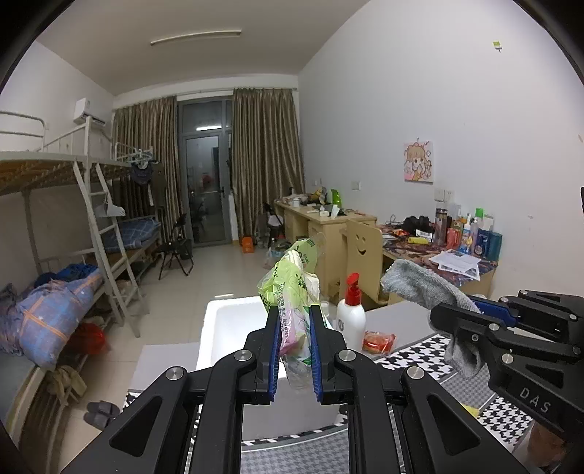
> am i right that the spot at pixel [214, 129] is further from camera than the spot at pixel [412, 354]
Yes
> How far is the spot at pixel [118, 205] from me, looking through this camera? Roughly is fine.
I'd estimate 2.9 m.
> how far is it the spot at pixel [118, 205] to the spot at pixel [368, 352]
Roughly is fine.
It comes to 4.1 m.
> What's the range from the camera to the spot at pixel [108, 278]? Roughly is fine.
1.4 m, roughly.
